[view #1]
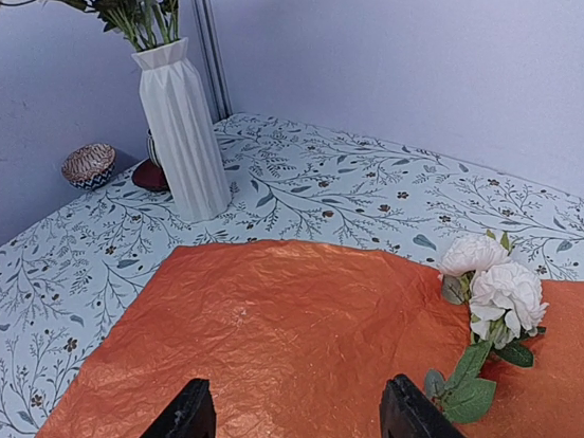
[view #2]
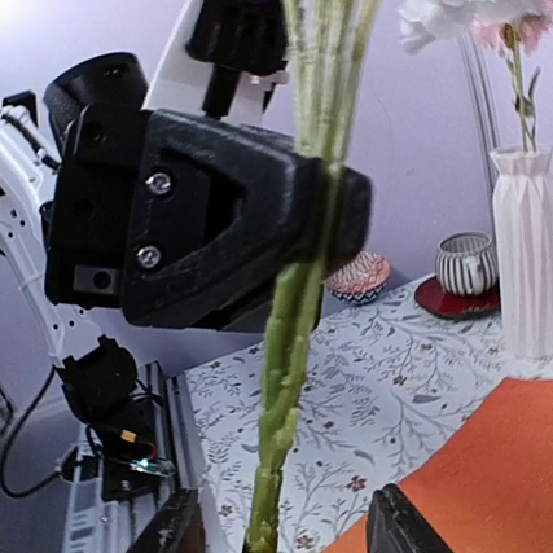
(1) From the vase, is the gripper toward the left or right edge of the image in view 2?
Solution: left
